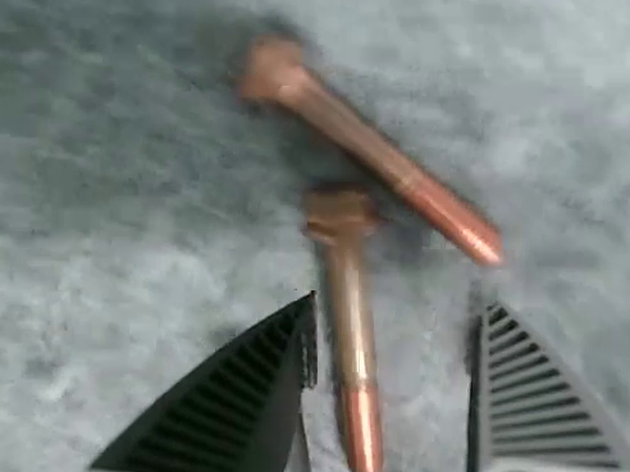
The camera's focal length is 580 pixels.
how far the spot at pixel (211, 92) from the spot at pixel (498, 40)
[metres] approximately 0.07 metres
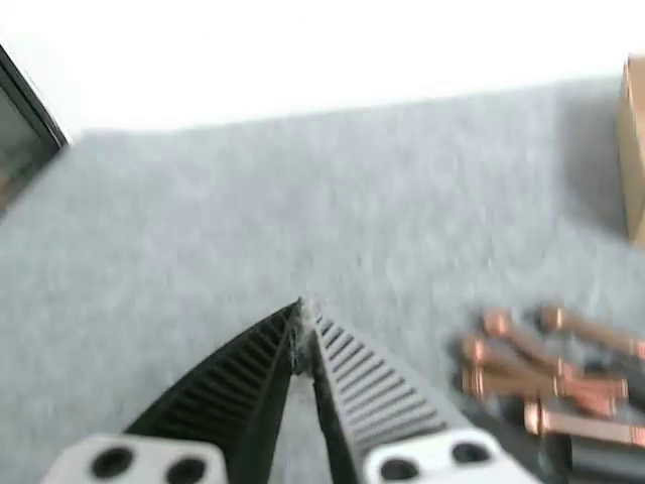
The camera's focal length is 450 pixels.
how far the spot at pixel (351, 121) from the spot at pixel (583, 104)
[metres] approximately 0.22 metres
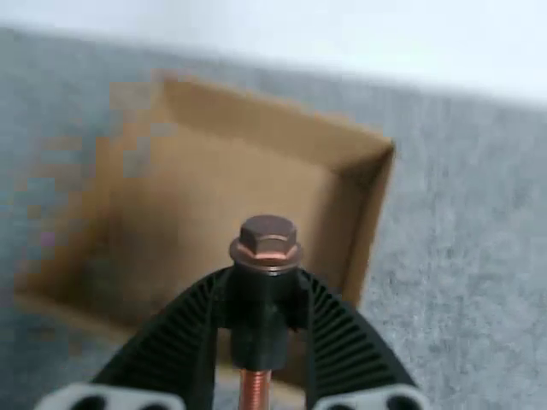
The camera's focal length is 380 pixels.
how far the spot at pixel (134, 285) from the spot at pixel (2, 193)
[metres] approximately 0.11 metres
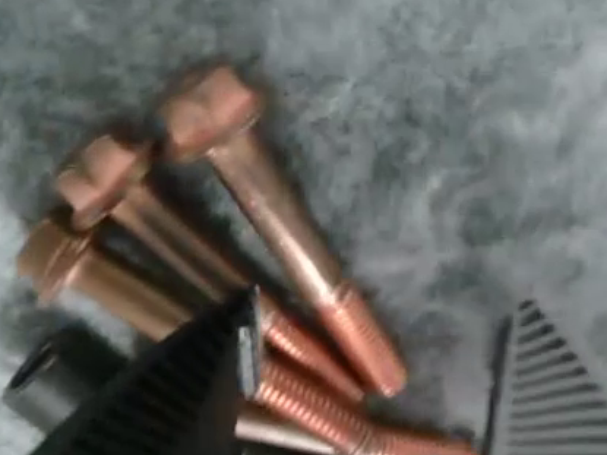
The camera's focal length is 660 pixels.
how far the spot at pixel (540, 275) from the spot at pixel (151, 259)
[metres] approximately 0.08 metres
